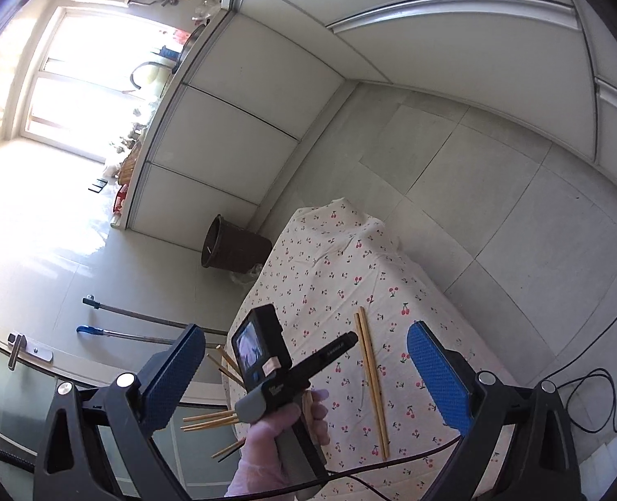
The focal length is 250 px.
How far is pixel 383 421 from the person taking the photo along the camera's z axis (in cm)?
28.0

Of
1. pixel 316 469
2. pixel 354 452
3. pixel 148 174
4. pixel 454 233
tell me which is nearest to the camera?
pixel 316 469

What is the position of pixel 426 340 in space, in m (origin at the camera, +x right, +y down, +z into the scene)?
(0.049, 0.037, 0.093)

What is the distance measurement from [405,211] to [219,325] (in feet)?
2.956

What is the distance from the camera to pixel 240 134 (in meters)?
1.060

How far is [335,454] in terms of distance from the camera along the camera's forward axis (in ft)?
1.032

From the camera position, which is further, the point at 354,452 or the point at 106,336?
the point at 106,336

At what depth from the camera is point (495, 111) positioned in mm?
449

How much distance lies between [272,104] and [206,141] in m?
0.349

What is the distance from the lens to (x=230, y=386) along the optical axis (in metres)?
0.672

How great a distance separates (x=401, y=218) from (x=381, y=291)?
0.397 metres

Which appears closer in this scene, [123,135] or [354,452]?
[354,452]

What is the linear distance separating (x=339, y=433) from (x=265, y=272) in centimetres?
44.0

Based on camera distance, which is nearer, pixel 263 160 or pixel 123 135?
pixel 263 160

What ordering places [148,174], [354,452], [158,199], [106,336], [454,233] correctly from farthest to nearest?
[158,199]
[148,174]
[106,336]
[454,233]
[354,452]

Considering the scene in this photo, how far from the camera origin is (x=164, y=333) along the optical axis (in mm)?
844

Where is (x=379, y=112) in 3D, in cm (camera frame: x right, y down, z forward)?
(29.2, -56.9, 90.2)

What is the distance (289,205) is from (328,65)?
74.2 cm

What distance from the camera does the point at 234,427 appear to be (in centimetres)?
58.4

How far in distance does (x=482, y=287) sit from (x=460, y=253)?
10.2 centimetres

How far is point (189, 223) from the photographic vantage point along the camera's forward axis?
1248mm

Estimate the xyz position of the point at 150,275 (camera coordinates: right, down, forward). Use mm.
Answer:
(-745, 112, 1019)

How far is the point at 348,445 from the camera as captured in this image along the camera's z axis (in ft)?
1.002
